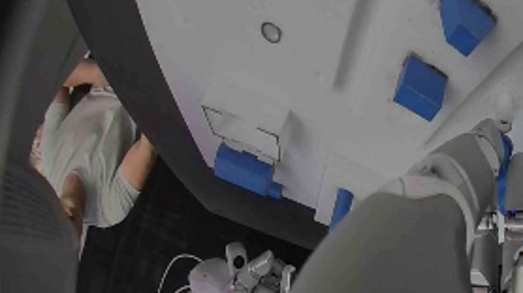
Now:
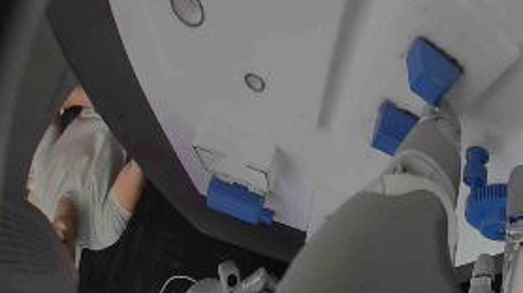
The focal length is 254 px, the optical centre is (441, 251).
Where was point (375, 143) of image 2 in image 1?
[397, 99]
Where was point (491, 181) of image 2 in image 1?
[517, 150]
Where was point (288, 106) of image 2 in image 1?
[305, 59]
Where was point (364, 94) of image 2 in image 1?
[387, 47]
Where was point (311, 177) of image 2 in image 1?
[324, 145]
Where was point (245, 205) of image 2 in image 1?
[254, 176]
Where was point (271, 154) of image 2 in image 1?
[283, 118]
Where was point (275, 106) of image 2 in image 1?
[291, 59]
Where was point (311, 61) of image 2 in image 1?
[334, 6]
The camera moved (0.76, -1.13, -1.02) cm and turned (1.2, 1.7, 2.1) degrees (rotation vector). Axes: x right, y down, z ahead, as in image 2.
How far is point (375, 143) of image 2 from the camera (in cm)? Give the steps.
Same point in image 1: (397, 99)
Lens distortion: too large to triangulate
Depth ≈ 12.0 cm
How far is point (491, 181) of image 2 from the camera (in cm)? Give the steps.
Same point in image 1: (517, 150)
Lens distortion: too large to triangulate
Depth ≈ 17.8 cm
